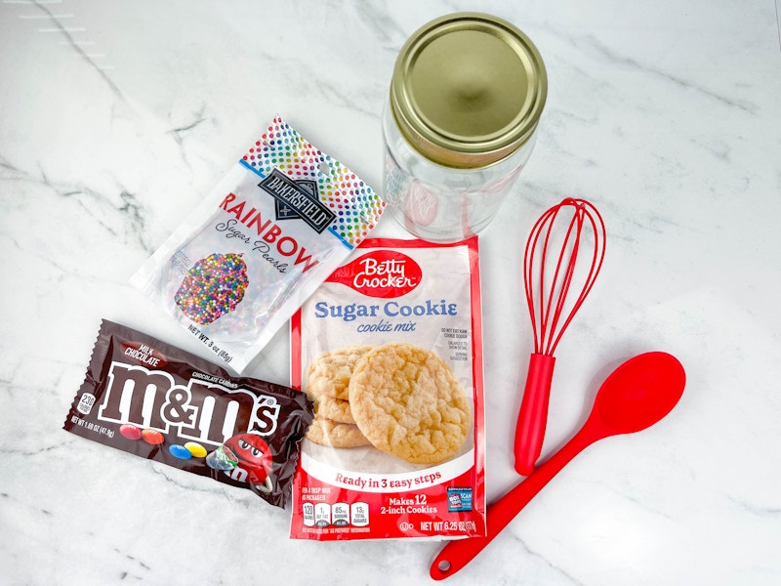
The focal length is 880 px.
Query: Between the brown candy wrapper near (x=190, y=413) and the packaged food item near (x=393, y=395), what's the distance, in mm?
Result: approximately 112 mm
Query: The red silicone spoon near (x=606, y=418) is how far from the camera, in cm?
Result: approximately 48.2 cm
